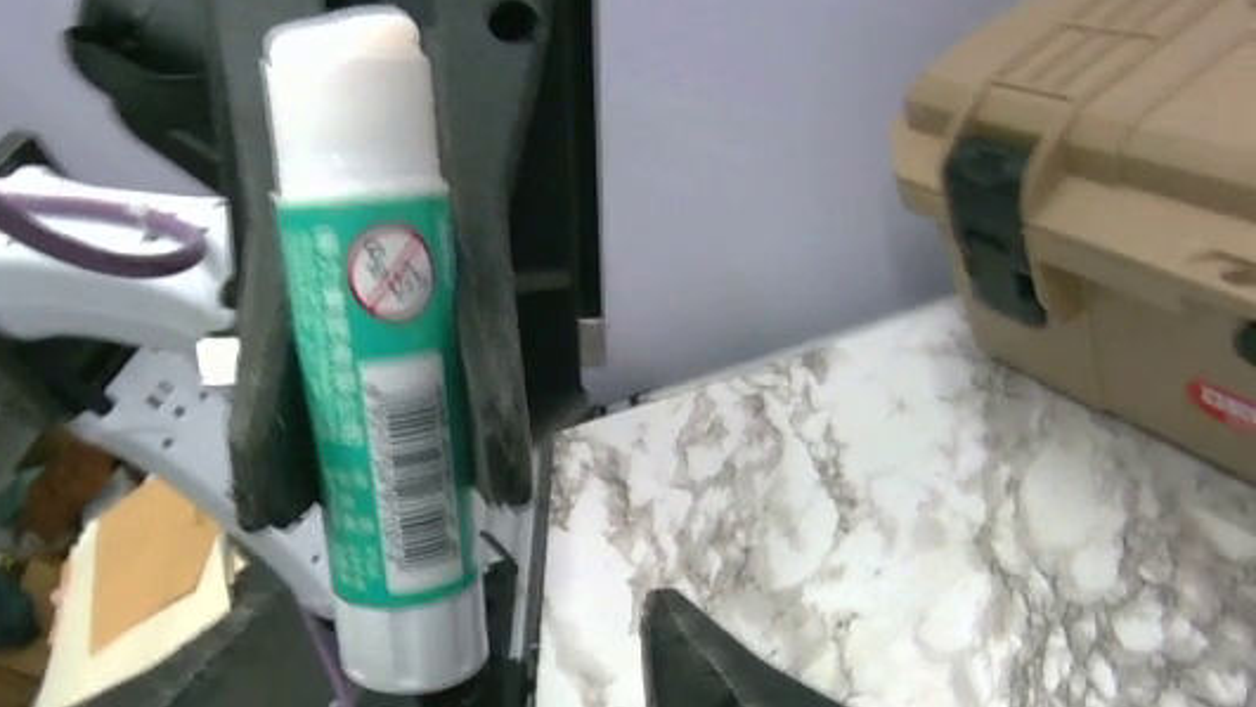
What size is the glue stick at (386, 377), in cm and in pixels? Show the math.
Real span ≈ 7.8 cm
Edges: (334, 12), (431, 691)
Apparent span = √((431 - 334)² + (691 - 12)²) = 686 px
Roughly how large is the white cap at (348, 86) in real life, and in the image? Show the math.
Real span ≈ 1.9 cm
Edges: (341, 12), (359, 196)
Apparent span = √((359 - 341)² + (196 - 12)²) = 185 px
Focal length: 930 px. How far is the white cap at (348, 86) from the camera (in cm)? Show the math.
Distance from the camera = focal length × real span / apparent span = 930 × 1.9 / 185 = 9.6 cm
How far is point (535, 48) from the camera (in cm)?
13.9
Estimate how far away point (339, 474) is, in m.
0.11
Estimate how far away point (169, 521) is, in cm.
98.8
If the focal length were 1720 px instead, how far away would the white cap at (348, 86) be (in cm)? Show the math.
Distance from the camera = focal length × real span / apparent span = 1720 × 1.9 / 185 = 17.7 cm
